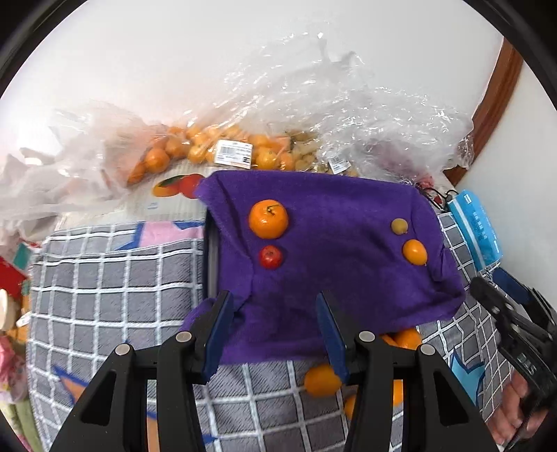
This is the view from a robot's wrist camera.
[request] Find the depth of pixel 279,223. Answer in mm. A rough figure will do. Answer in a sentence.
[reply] The depth is 224 millimeters.
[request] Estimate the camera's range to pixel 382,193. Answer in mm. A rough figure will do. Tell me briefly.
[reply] 293 millimeters, roughly.
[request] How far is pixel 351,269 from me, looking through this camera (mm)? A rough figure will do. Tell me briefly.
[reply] Estimated at 238 millimeters.
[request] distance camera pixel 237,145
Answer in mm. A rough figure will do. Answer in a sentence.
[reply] I'd estimate 284 millimeters.
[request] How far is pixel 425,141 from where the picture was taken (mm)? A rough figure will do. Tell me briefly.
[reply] 238 millimeters, roughly.
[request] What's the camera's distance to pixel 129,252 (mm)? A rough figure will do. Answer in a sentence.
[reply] It's about 210 millimeters away.
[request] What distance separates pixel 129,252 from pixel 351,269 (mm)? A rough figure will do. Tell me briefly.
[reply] Close to 263 millimeters.
